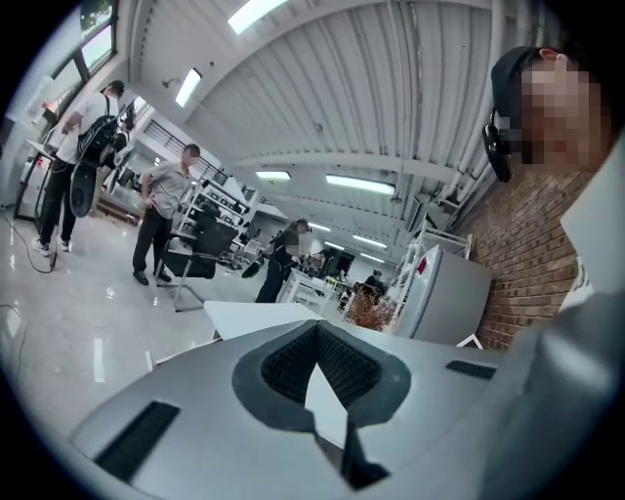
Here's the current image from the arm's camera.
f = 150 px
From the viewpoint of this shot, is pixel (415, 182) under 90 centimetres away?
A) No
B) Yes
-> A
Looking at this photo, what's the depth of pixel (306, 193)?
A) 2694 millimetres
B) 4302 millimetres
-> B
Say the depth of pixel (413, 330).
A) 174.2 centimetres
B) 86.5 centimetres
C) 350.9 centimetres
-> B
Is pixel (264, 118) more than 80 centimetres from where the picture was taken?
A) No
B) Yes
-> B
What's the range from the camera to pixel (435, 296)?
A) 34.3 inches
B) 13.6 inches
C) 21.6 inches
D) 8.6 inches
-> A
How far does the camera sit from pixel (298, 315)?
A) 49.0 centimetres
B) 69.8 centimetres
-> B
